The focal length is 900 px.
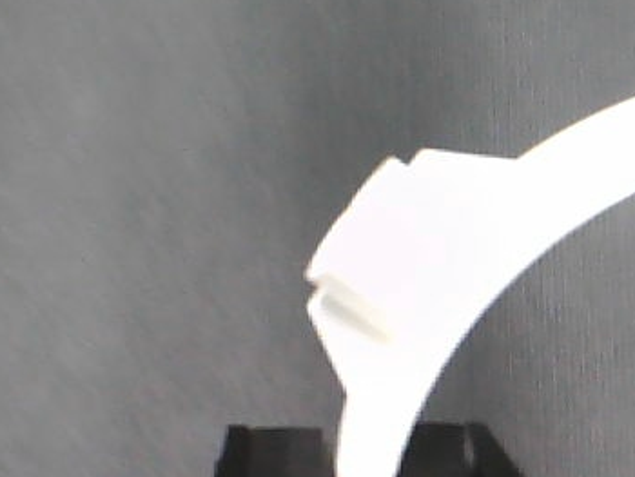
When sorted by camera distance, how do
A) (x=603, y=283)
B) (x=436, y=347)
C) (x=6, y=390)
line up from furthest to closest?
(x=6, y=390), (x=603, y=283), (x=436, y=347)

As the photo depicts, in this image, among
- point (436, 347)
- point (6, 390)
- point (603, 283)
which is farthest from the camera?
point (6, 390)

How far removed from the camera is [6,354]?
1.066ft

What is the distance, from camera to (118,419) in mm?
317

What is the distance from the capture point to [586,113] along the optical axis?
1.002 ft

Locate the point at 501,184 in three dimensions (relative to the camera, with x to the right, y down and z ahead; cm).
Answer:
(2.1, -0.6, 10.3)

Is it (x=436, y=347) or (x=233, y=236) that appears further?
(x=233, y=236)

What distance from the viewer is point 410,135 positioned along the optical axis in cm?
31.3

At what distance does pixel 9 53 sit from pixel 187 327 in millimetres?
121

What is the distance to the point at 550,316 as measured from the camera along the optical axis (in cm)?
29.9

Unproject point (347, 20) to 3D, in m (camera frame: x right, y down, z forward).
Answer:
(0.011, -0.078, 0.321)

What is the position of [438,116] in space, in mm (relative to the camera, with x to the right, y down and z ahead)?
(42, -43, 313)

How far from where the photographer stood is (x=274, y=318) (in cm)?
31.3

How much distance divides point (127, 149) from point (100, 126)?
1.4 centimetres

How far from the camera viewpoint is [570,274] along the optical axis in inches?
11.80

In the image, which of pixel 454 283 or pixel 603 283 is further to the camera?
pixel 603 283

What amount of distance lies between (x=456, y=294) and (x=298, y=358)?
0.214 metres

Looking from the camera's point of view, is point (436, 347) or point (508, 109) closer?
point (436, 347)

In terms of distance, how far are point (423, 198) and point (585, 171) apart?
1.9cm

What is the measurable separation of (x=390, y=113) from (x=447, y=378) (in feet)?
0.310

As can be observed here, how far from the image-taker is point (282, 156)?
0.319 meters

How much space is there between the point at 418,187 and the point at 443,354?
2.2 centimetres

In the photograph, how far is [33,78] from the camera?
335 mm
